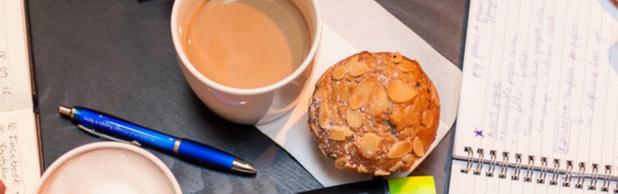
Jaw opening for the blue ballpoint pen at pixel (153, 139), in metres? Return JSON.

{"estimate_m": 0.011}

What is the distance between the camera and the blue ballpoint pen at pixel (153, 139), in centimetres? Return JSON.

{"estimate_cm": 72.7}

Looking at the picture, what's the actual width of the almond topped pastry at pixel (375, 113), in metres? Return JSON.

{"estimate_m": 0.082}

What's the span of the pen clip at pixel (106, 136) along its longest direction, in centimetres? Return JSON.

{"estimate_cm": 4.5}

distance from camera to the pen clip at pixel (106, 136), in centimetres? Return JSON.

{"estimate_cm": 73.5}

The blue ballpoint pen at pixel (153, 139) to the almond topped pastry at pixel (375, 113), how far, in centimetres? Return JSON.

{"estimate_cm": 15.5}

